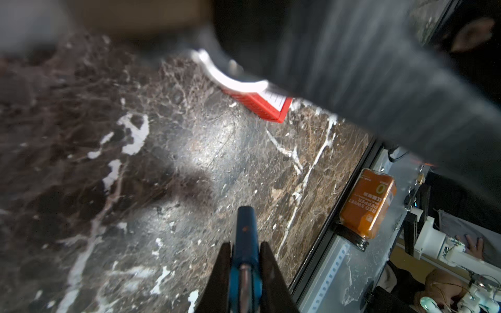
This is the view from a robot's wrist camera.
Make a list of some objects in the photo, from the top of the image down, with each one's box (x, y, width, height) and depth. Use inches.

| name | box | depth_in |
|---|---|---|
| red box | [224, 90, 69, 33] | 4.5 |
| orange spice jar | [338, 168, 58, 83] | 9.6 |

